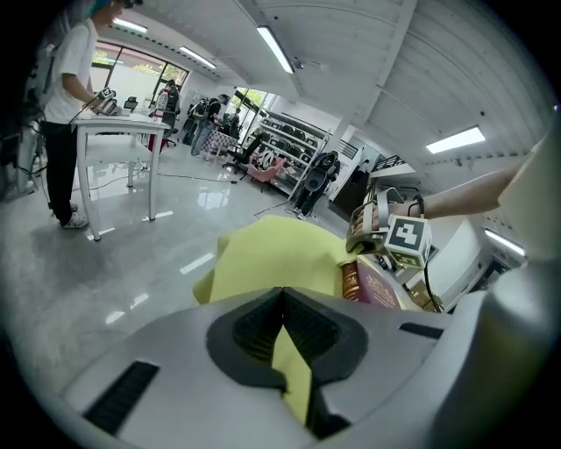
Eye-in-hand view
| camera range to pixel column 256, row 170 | 2.63 metres |
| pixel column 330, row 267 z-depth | 0.30 metres |
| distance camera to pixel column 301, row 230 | 0.39 metres |
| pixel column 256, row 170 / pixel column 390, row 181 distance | 5.79 metres |
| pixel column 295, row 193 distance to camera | 3.37 metres |
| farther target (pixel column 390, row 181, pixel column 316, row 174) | pixel column 390, row 181 |
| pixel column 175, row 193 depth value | 1.34 metres |
